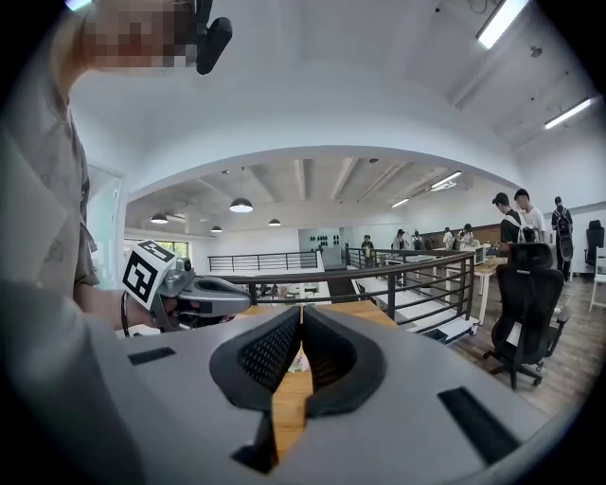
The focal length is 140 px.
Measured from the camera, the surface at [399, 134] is 1137 mm away.
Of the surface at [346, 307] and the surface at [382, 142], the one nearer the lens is the surface at [346, 307].
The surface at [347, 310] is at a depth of 923 mm.
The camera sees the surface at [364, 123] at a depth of 1156 mm.
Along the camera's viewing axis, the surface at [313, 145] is 1154 mm out.
